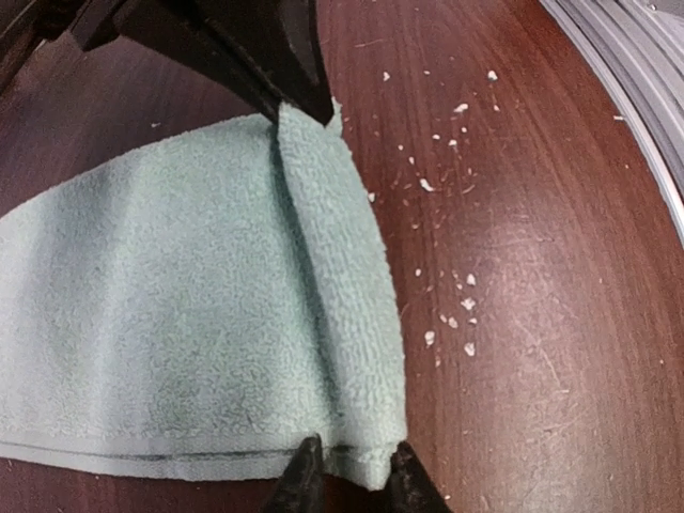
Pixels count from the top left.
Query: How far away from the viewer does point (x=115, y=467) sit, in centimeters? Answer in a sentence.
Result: The z-distance from the camera to point (x=115, y=467) is 9.6 cm.
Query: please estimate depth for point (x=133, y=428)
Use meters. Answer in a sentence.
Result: Measured from the camera, point (x=133, y=428) is 0.097 m away.
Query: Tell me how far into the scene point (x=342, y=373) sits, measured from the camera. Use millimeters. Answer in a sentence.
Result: Along the camera's viewing axis, point (x=342, y=373) is 88 mm out.
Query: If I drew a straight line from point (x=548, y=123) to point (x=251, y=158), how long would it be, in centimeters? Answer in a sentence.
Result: Point (x=548, y=123) and point (x=251, y=158) are 12.9 cm apart.
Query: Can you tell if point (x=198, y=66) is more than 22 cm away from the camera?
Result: no
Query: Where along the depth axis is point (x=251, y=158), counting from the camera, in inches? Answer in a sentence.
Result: The range from the camera to point (x=251, y=158) is 4.9 in.
